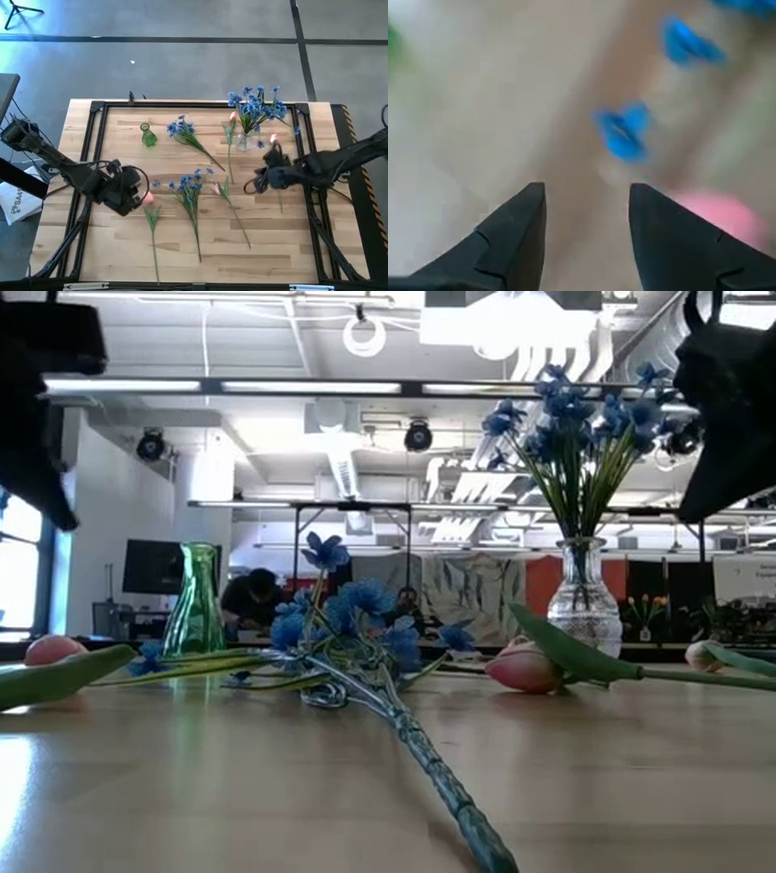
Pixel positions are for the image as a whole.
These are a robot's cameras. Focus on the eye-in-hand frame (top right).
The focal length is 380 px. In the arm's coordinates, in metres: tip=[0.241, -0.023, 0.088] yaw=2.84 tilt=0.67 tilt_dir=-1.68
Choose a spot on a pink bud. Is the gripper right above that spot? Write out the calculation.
Pink bud: pixel (732, 216)
Going straight down, the gripper lands at: (605, 230)
Gap right in the image ≈ 0.066 m
Gap up in the image ≈ 0.005 m
Image right, in the arm's axes = (cos(yaw), sin(yaw)) = (cos(2.84), sin(2.84)) = (-0.955, 0.297)
Image up, in the arm's axes = (-sin(yaw), cos(yaw)) = (-0.297, -0.955)
Move = gap right × image right + gap up × image up = 0.066 × (-0.955, 0.297) + 0.005 × (-0.297, -0.955) = (-0.065, 0.015) m
New position = tip + move = (0.241, -0.023) + (-0.065, 0.015) = (0.176, -0.008) m
Distance to move = √((-0.065)² + 0.015²) = 0.067 m
Lined up (within 0.02 m)? 0.067 ≥ 0.02, so no
